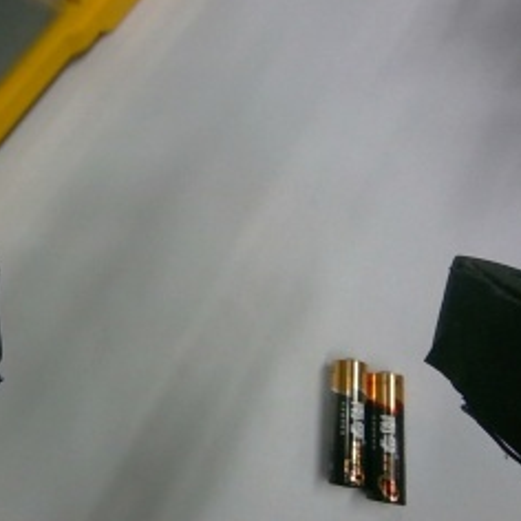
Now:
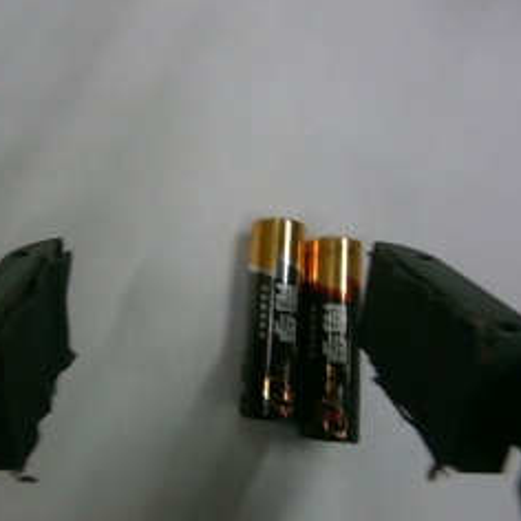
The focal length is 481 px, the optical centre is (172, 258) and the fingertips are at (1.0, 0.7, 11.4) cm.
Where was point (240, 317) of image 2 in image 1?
[327, 421]
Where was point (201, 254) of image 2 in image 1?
[300, 378]
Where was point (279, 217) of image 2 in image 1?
[350, 358]
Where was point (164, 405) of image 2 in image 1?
[278, 474]
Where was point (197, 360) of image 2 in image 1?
[299, 447]
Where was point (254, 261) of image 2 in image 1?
[336, 386]
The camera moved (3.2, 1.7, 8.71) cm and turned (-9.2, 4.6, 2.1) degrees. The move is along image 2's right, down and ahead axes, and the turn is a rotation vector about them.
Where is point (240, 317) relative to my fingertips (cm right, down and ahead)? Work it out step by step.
In image 1: (327, 421)
Lens distortion: small
Without the rotation = (327, 421) rotated by (9.2, -4.6, -2.1) degrees = (284, 331)
Shift in x = 284 − 240 = 44 px
Pixels from centre = 284 − 172 = 112 px
Depth = (focal length × move right − pixels from centre × move ahead) / shift = (481 × 3.2 − 112 × 8.71) / 44 = (1539.2 − 975.52) / 44 = 563.68 / 44 = 12.8 cm
Right of the camera = (x − centre x) × depth / focal length = (240 − 172) × 12.8 / 481 = 1.8 cm
Down from the camera = (y − centre y) × depth / focal length = (317 − 258) × 12.8 / 481 = 1.6 cm
Offset = (right, down, depth) − fingertips = (1.8, 1.6, 12.8) − (1.0, 0.7, 11.4) = (0.8, 0.9, 1.4) cm
Between the fingers? maybe
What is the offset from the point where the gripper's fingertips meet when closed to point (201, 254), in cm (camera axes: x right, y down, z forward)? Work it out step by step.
In image 1: (300, 378)
Lens distortion: small
Without the rotation = (300, 378) rotated by (9.2, -4.6, -2.1) degrees = (259, 293)
Shift in x = 259 − 201 = 58 px
Pixels from centre = 259 − 172 = 87 px
Depth = (focal length × move right − pixels from centre × move ahead) / shift = (481 × 3.2 − 87 × 8.71) / 58 = (1539.2 − 757.77) / 58 = 781.43 / 58 = 13.5 cm
Right of the camera = (x − centre x) × depth / focal length = (201 − 172) × 13.5 / 481 = 0.8 cm
Down from the camera = (y − centre y) × depth / focal length = (254 − 258) × 13.5 / 481 = -0.1 cm
Offset = (right, down, depth) − fingertips = (0.8, -0.1, 13.5) − (1.0, 0.7, 11.4) = (-0.2, -0.8, 2.1) cm
Between the fingers? no
